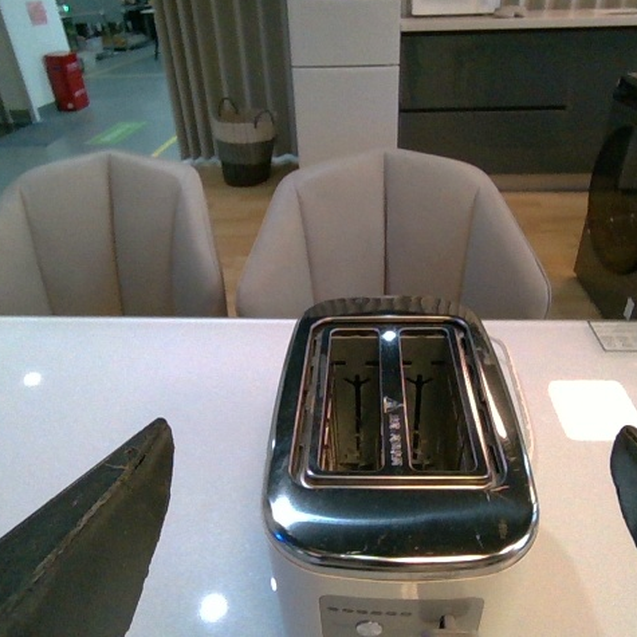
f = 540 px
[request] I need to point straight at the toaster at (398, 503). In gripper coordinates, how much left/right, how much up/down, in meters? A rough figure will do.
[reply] 0.02 m right, then 0.15 m down
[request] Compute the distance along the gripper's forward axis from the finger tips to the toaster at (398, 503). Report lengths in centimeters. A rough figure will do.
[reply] 12 cm
